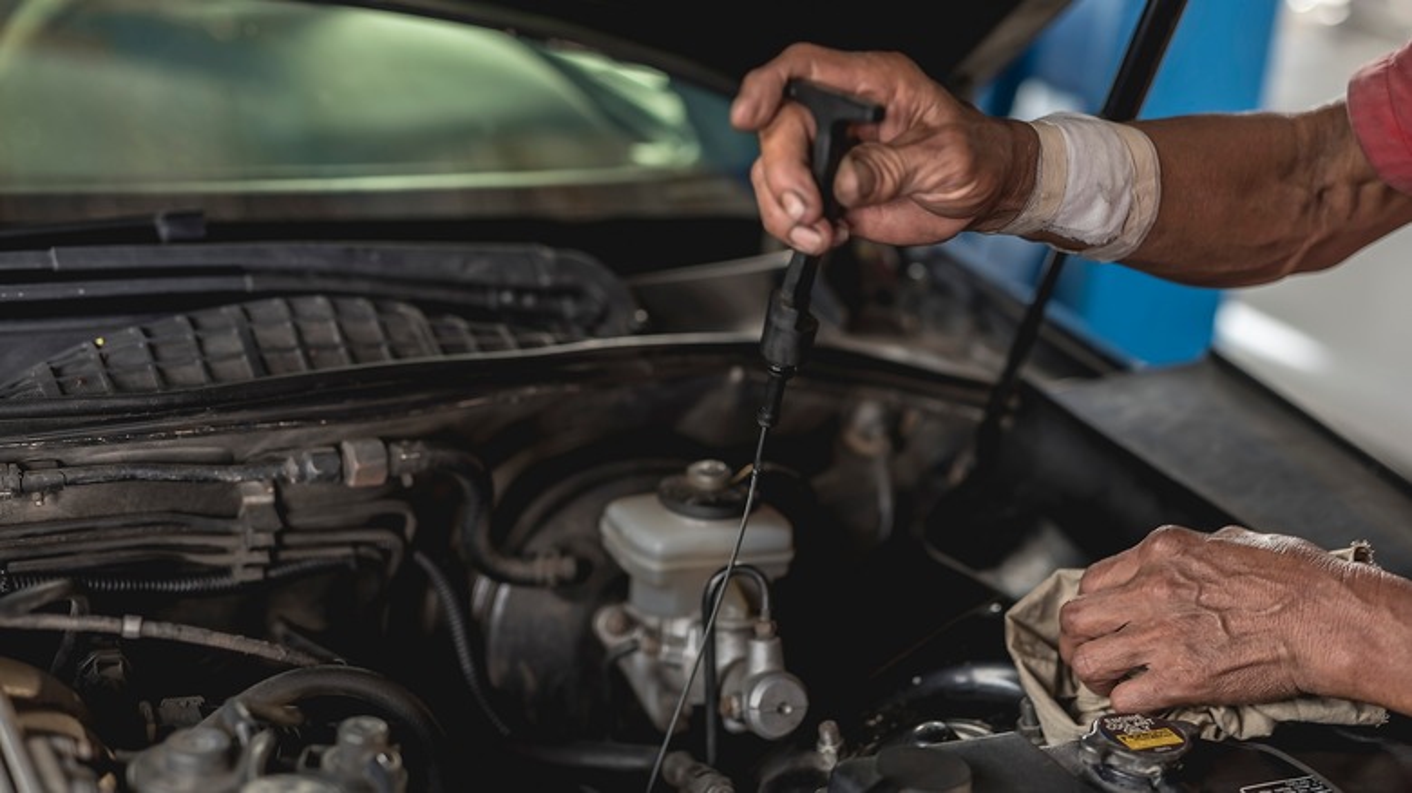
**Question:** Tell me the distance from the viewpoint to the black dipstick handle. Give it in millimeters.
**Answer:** About 1010 millimetres

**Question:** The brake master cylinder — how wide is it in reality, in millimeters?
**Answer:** About 102 millimetres

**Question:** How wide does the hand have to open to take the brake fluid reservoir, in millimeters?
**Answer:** About 91 millimetres

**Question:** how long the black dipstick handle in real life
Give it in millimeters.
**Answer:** About 152 millimetres

